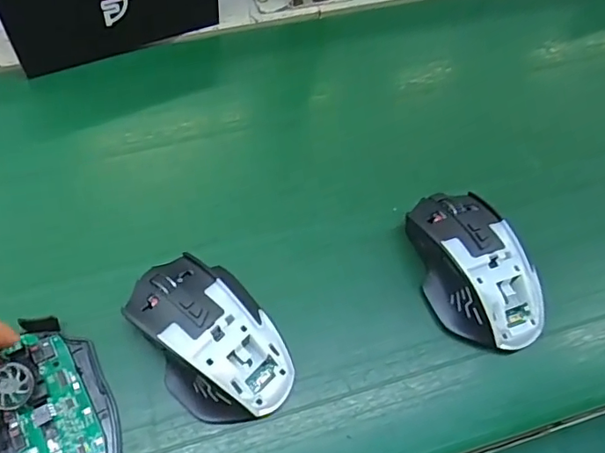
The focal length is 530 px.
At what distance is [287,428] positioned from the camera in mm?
321

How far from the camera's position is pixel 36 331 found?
323 millimetres

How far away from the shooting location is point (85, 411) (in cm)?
30.5

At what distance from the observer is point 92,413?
1.004 feet

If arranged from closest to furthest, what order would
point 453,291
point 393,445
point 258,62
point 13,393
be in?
point 13,393, point 393,445, point 453,291, point 258,62

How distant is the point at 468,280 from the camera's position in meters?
0.346

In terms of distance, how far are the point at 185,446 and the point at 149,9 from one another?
1.171ft

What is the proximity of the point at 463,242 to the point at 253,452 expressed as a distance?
189mm

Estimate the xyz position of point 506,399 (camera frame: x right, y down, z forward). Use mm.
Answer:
(131, 112, 354)

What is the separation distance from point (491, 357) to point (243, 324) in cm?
16.6

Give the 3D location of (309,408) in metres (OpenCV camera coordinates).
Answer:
(0.003, 0.113, 0.328)

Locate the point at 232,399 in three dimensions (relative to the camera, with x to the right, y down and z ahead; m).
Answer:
(-0.042, 0.101, 0.307)

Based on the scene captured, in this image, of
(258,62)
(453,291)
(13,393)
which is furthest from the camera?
(258,62)

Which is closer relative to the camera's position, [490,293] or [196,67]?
[490,293]

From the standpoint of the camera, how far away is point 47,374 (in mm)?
311

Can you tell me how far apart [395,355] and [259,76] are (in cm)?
35.6

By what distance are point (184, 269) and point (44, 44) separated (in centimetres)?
24.1

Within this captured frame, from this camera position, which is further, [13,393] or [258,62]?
[258,62]

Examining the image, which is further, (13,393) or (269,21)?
(269,21)

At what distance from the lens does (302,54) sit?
1.905 feet

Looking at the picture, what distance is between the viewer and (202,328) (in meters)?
0.308

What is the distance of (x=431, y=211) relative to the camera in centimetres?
38.9

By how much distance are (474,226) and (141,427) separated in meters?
0.251
